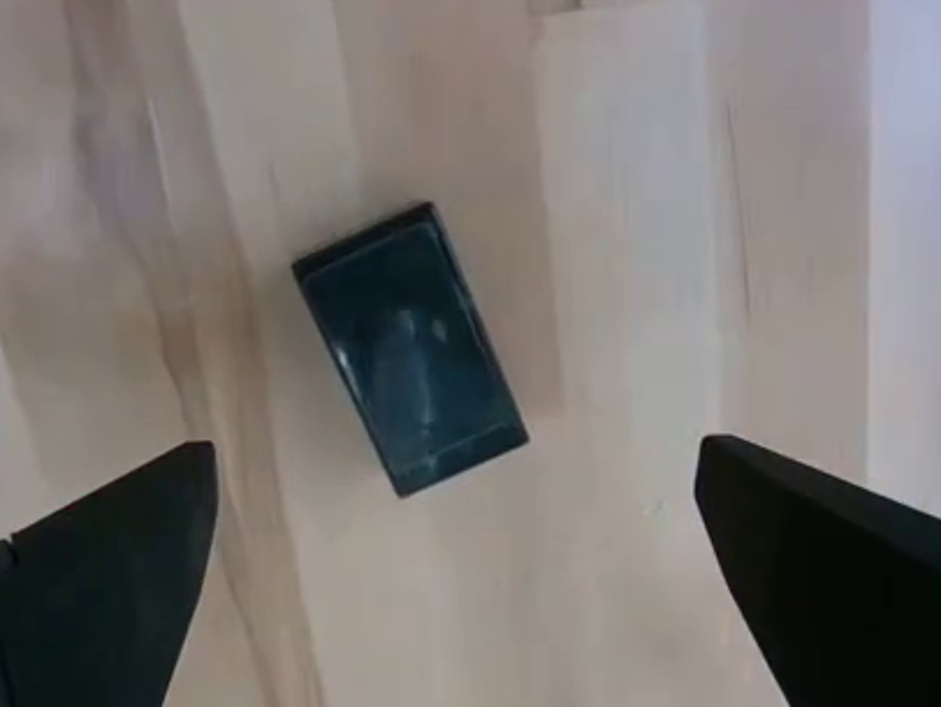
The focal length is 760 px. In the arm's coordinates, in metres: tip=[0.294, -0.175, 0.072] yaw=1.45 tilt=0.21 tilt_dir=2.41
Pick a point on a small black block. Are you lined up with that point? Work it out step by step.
Small black block: at (411, 351)
Going straight down, the gripper lands at: (419, 384)
Offset right in the image ~ -0.002 m
Offset up in the image ~ 0.008 m
Image right, in the arm's axes = (cos(yaw), sin(yaw)) = (cos(1.45), sin(1.45)) = (0.121, 0.993)
Image up, in the arm's axes = (-sin(yaw), cos(yaw)) = (-0.993, 0.121)
Move = offset right * image right + offset up * image up = -0.002 * (0.121, 0.993) + 0.008 * (-0.993, 0.121) = (-0.008, -0.001) m
Goal = tip + move = (0.294, -0.175) + (-0.008, -0.001) = (0.286, -0.176) m
Length of the move = sqrt((-0.008)**2 + (-0.001)**2) = 0.008 m
Lined up (within 0.02 m)? 0.008 < 0.02, so yes
